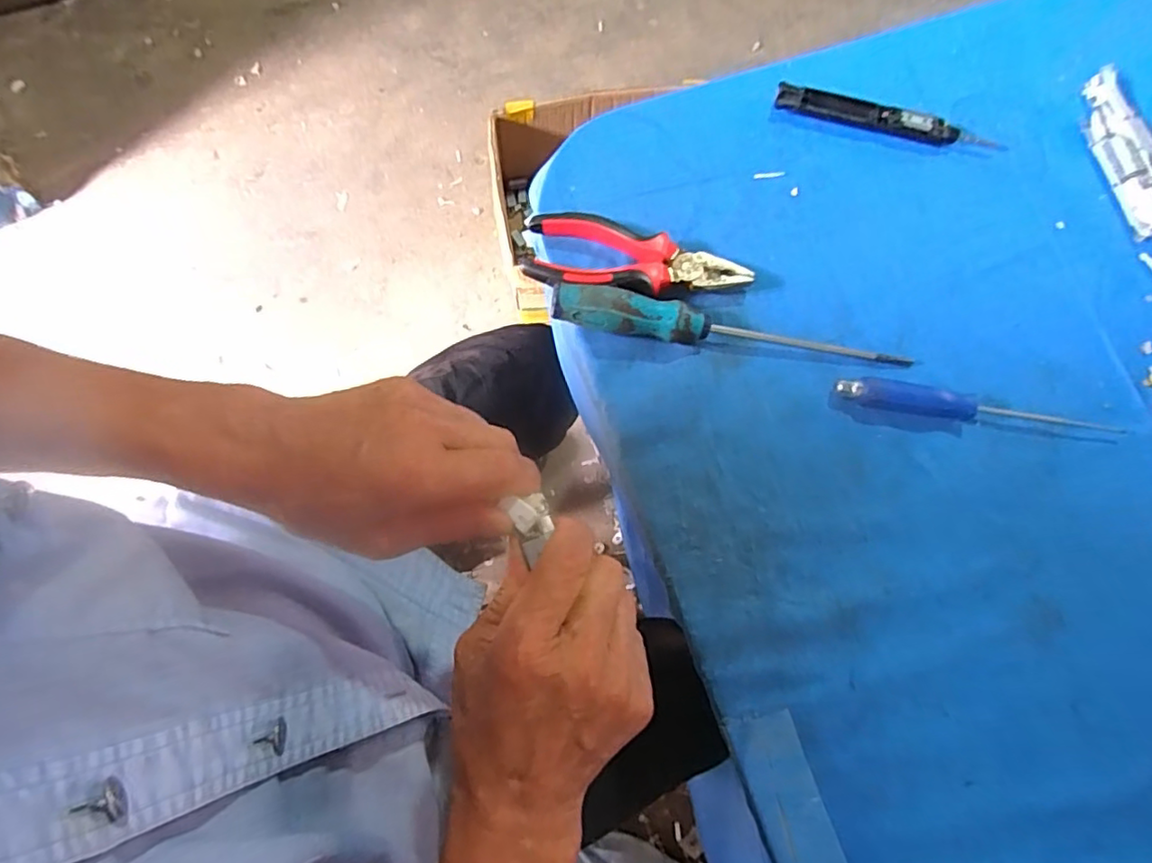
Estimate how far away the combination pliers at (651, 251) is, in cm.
43.1
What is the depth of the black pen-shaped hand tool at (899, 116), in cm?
46.2
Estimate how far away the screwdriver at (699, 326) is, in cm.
41.2
